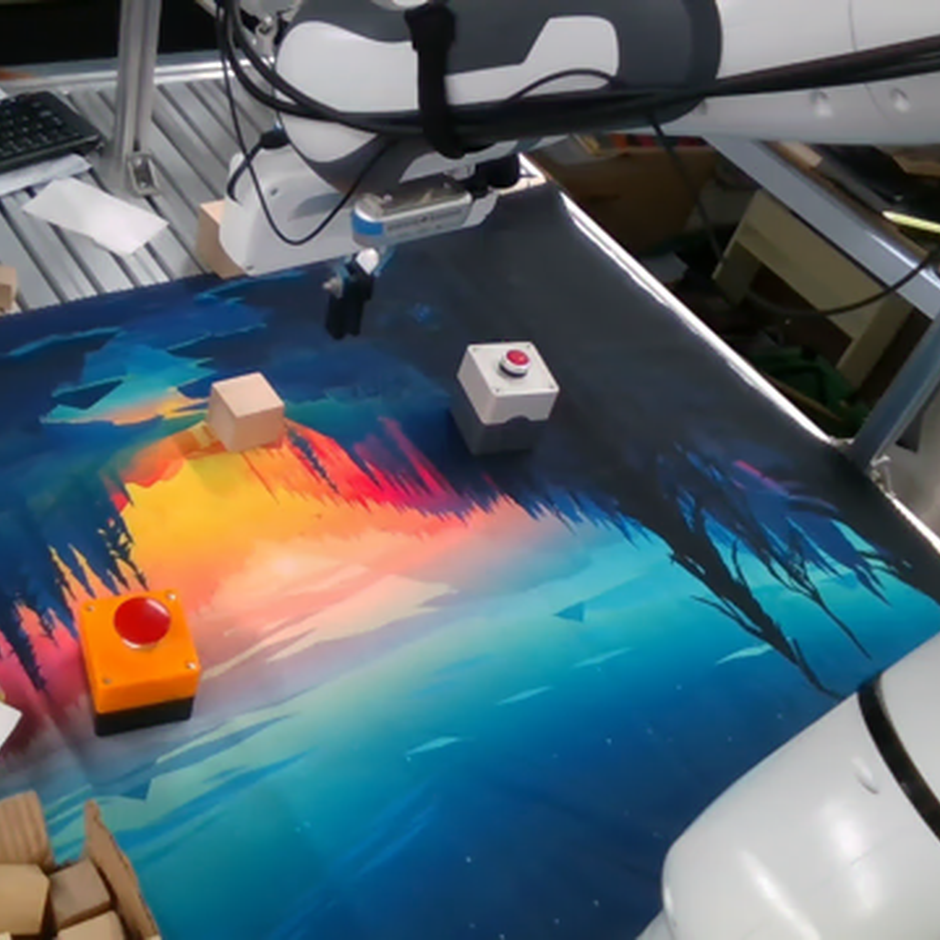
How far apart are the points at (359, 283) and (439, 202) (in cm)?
8.1
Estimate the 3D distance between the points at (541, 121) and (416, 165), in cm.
11.7
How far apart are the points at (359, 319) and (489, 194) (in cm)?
13.0
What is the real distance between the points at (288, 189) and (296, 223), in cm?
2.9
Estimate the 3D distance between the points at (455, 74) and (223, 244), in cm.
29.2
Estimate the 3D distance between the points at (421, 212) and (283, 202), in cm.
11.5
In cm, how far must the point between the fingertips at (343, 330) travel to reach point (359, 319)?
1.9
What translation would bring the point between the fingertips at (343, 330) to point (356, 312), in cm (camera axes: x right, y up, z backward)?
1.1, 1.1, 2.1
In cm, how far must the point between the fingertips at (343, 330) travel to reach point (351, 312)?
2.7
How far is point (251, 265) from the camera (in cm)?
75.1
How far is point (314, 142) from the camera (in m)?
0.578
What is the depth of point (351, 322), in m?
0.861
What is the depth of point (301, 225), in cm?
75.2
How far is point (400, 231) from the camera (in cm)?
80.6
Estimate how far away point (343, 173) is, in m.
0.586
